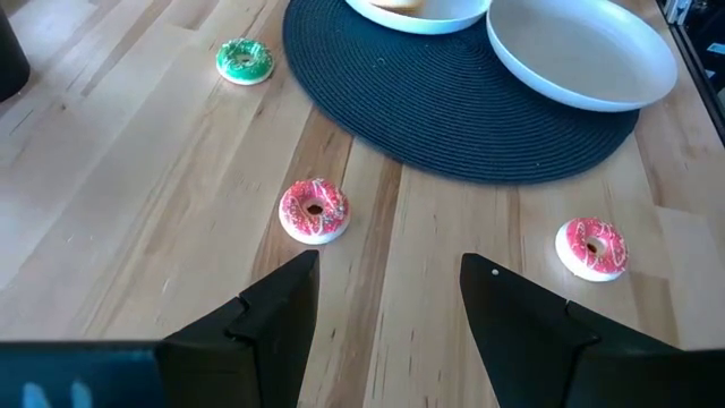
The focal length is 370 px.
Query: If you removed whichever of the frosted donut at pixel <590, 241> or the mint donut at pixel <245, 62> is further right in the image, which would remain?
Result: the mint donut
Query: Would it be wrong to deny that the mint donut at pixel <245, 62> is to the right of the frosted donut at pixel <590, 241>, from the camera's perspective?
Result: no
